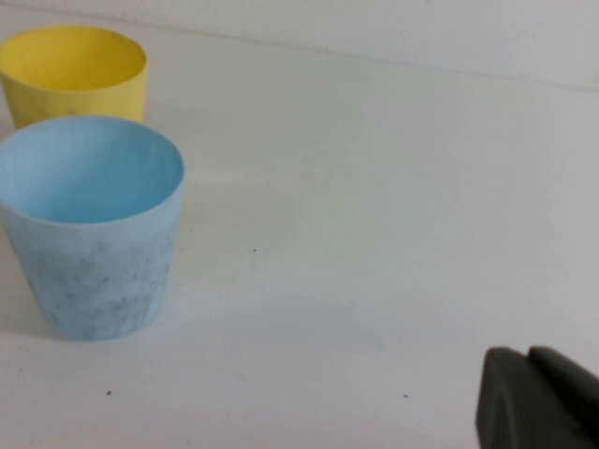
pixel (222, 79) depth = 48cm
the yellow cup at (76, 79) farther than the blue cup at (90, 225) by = 13cm
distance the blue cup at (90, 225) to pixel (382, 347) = 16cm
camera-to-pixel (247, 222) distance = 35cm
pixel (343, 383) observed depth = 27cm
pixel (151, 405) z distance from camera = 25cm
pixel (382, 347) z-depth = 29cm
